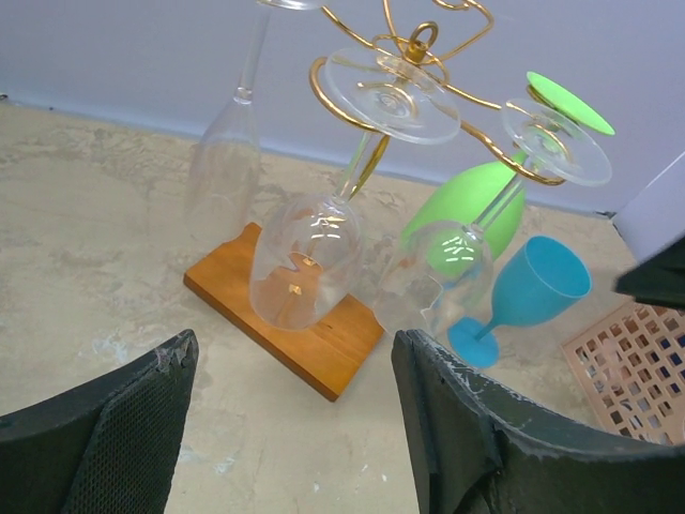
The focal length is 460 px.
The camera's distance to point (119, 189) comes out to 0.56 metres.
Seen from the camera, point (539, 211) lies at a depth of 0.88 metres.
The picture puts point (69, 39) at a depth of 0.56 metres.
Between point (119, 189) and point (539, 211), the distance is 0.73 metres.
